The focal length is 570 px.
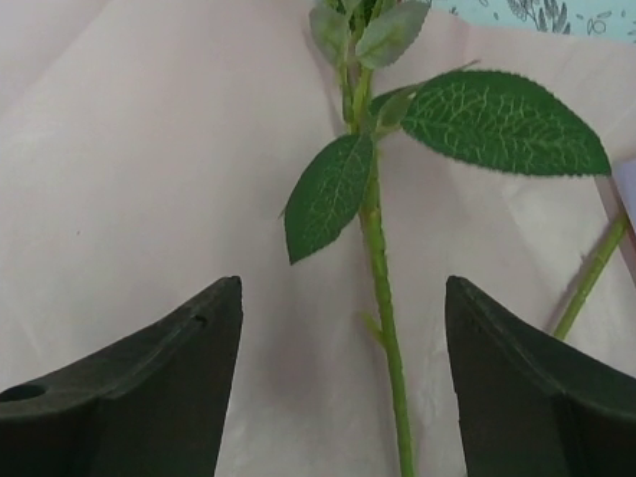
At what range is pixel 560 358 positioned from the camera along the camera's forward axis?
89 mm

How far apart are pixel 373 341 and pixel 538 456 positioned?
0.141 meters

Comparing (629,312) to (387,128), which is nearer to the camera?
(387,128)

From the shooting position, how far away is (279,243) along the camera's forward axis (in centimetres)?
21.8

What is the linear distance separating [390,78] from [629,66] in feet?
0.335

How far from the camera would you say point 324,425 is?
0.695 feet

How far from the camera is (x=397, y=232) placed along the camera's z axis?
0.727ft

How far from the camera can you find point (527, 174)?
0.127 metres

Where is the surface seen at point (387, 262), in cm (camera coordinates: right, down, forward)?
(2.7, 0.9, 22.0)

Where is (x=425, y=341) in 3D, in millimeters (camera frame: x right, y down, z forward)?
(41, 39, 217)

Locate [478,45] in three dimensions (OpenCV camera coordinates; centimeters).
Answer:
(6.8, -8.2, 23.3)

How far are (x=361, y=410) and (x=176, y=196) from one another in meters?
0.107

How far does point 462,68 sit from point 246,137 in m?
0.094

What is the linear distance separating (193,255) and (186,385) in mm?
121

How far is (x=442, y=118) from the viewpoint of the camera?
14.3cm

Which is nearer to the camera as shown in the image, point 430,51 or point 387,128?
point 387,128

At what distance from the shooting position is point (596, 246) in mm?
224

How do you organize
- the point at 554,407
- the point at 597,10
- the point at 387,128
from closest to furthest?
the point at 554,407, the point at 387,128, the point at 597,10

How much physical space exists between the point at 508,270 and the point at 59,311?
171 millimetres

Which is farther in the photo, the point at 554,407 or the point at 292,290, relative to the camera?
the point at 292,290

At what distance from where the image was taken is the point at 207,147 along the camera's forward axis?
221 mm

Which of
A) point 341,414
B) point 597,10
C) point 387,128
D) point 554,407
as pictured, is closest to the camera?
point 554,407

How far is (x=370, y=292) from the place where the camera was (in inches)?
8.58
